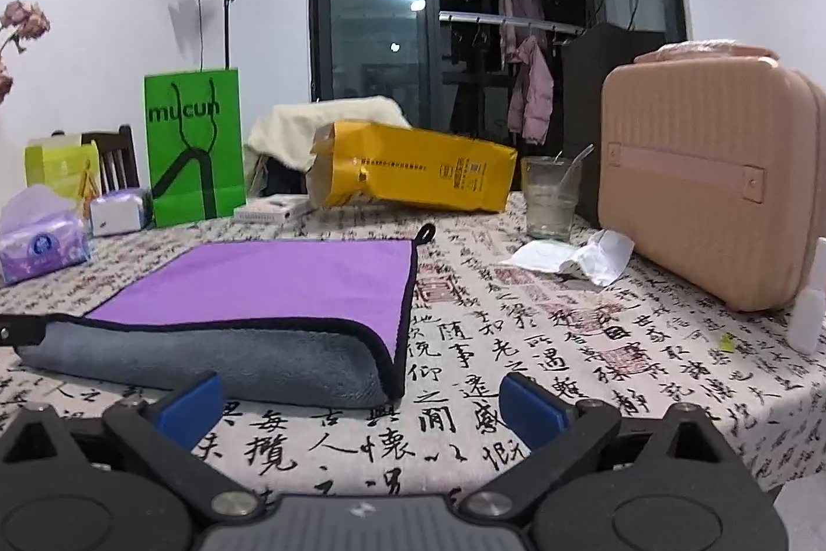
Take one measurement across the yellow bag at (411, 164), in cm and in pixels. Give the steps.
Physical size ≈ 11.2 cm
Edges: (410, 203), (412, 129)
Size in pixels = √((412 - 410)² + (203 - 129)²) = 74 px
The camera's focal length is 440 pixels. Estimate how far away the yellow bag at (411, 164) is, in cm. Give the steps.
Distance = focal length · physical size / size in pixels = 440 · 11.2 / 74 = 66.6 cm
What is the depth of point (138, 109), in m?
1.421
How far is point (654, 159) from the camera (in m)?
0.387
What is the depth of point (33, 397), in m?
0.222
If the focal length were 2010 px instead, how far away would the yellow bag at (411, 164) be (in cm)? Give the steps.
Distance = focal length · physical size / size in pixels = 2010 · 11.2 / 74 = 304.2 cm
